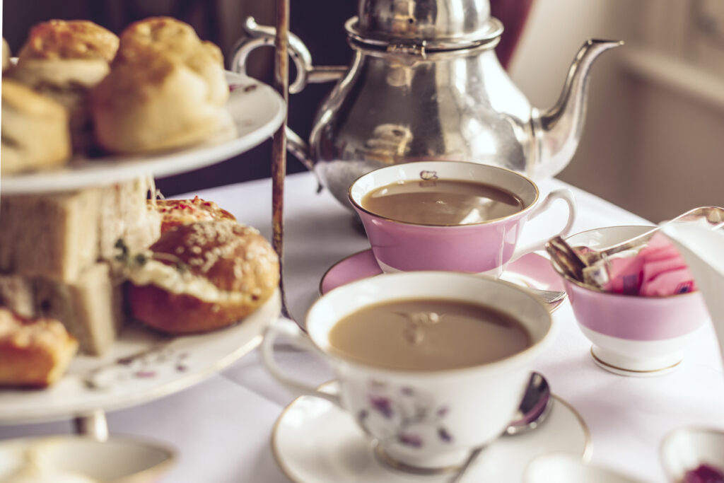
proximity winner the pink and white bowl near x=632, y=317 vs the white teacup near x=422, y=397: white teacup
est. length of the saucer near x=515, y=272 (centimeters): 13.6
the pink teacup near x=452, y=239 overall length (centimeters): 11.2
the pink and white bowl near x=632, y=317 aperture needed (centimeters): 8.1
